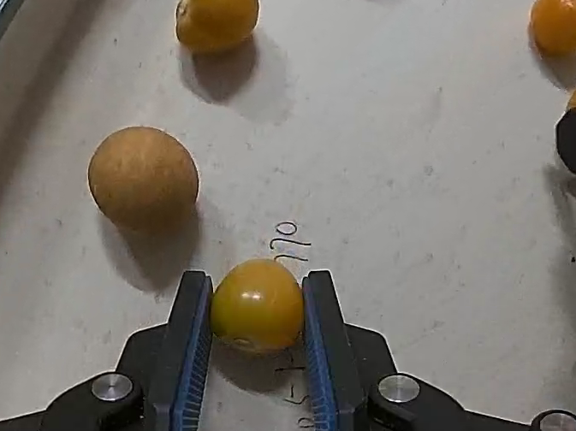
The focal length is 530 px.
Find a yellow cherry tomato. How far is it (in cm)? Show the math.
Location: (259, 306)
Endpoints: (257, 259), (257, 353)
Apparent size = 353 − 259 = 94 px
Actual size ≈ 2.1 cm
Distance from the camera = focal length × actual size / apparent size = 530 × 2.1 / 94 = 11.8 cm
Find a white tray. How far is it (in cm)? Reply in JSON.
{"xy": [378, 144], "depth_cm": 14.3}
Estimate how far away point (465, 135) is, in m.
0.145
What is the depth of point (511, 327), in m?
0.130
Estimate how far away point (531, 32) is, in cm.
15.8
